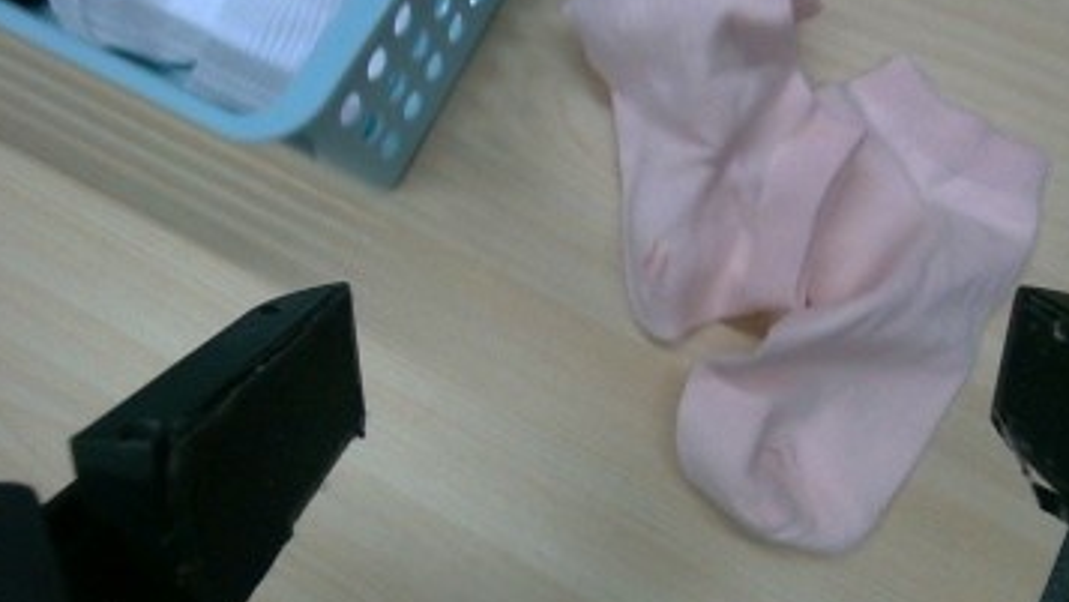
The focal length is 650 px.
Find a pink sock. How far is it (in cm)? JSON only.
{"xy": [809, 414], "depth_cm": 21.5}
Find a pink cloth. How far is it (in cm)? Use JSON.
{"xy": [830, 208], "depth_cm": 22.4}
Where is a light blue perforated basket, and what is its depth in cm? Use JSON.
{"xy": [354, 112], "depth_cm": 18.4}
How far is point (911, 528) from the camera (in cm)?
20.8
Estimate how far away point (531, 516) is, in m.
0.22
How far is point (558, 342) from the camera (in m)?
0.22
